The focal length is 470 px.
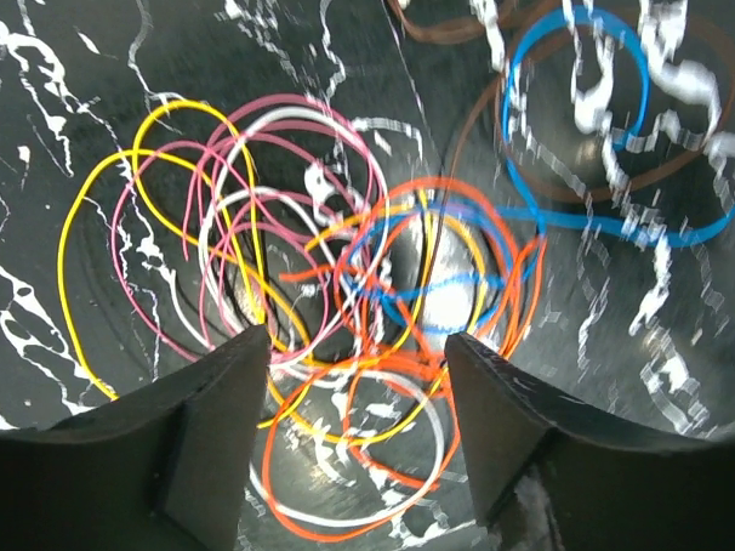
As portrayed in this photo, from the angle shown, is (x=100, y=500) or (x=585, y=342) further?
(x=585, y=342)

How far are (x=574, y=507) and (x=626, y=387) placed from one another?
0.206 meters

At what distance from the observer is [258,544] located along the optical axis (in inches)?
9.74

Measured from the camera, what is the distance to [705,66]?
219 mm

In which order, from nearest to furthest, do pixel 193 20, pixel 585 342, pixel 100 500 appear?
pixel 100 500 < pixel 193 20 < pixel 585 342

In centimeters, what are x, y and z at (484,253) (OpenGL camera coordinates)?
(5.6, 1.1, -22.8)

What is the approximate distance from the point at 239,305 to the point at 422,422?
0.358 feet

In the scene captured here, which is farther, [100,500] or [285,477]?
[285,477]

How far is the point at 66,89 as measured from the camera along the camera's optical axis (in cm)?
21.5

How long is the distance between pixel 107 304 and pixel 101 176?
6.1 cm

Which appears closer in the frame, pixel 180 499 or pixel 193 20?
pixel 180 499

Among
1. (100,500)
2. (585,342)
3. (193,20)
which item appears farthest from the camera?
(585,342)

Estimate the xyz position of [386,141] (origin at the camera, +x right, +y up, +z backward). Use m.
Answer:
(0.009, 0.062, -0.221)

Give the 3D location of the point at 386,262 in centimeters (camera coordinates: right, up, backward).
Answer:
(0.9, 0.6, -22.8)

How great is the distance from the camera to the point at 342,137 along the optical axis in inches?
8.67

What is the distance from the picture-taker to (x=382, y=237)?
226 millimetres

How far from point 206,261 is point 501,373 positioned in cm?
16.0

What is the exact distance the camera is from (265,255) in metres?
0.227

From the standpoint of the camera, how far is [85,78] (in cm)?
21.5

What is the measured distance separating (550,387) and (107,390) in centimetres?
22.0

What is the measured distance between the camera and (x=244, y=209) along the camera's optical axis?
22.2 centimetres

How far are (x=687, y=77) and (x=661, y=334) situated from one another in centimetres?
12.3

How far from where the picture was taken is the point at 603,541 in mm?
61
